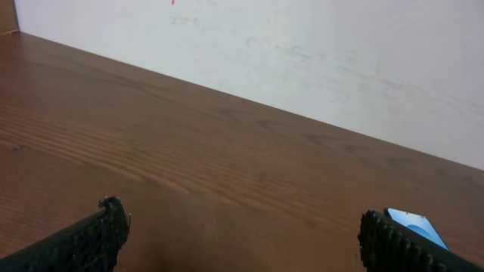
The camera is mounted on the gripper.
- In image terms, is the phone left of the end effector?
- No
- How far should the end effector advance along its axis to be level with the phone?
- 21.3 cm
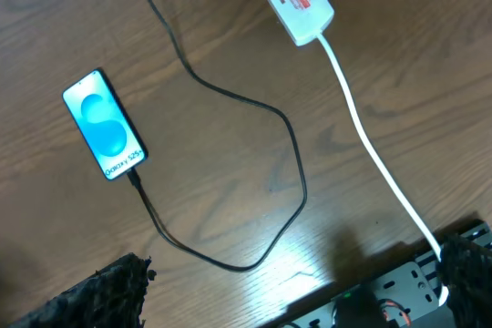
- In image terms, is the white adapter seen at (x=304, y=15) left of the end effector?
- No
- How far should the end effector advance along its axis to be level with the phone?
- 34.6 cm
